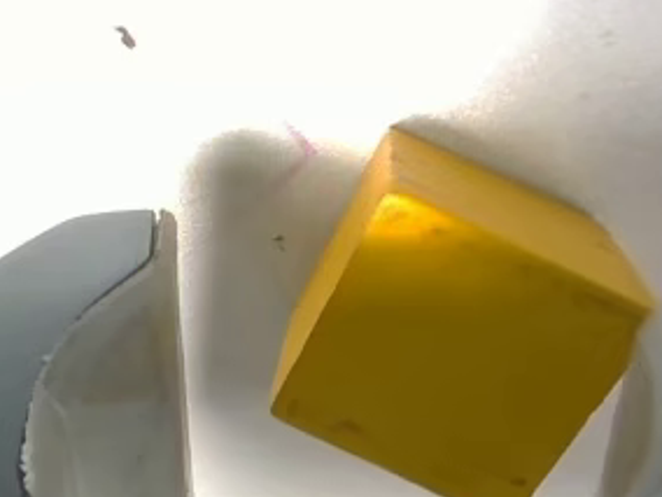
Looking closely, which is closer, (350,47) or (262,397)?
(350,47)

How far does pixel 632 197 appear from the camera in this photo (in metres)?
0.155

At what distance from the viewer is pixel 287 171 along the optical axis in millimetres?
157

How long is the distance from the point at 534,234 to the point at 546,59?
0.116ft

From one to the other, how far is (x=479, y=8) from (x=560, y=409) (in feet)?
0.204

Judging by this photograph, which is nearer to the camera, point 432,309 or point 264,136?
point 432,309

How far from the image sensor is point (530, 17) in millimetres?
147

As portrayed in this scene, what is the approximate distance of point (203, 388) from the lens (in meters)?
0.172

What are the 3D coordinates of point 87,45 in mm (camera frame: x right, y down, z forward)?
(-41, -34, 151)

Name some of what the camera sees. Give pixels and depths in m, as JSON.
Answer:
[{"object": "yellow cube", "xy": [460, 323], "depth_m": 0.122}]

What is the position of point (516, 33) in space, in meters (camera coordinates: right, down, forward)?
(0.027, -0.032, 0.148)

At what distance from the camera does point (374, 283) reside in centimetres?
12.1

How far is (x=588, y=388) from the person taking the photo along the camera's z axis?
0.124 meters

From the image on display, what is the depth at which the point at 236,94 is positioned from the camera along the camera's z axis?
15.3cm

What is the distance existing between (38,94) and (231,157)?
0.117 ft

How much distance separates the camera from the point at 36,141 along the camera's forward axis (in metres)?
0.157

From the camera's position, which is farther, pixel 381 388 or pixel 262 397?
pixel 262 397

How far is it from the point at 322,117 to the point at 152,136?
0.096 feet
